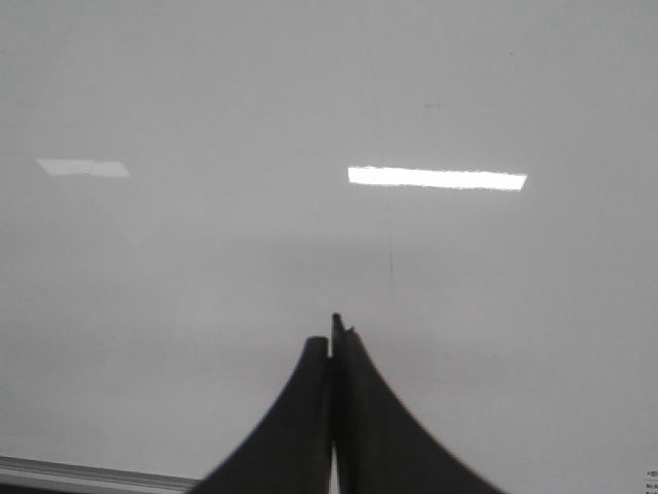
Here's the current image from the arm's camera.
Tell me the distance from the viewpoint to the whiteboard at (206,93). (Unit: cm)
32.0 centimeters.

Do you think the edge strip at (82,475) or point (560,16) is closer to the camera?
Point (560,16).

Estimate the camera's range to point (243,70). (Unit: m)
0.316 meters.

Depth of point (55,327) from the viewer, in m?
0.341 meters.

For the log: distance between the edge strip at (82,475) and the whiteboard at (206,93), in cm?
26.8 centimeters.

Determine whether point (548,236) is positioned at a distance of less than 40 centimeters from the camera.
Yes.

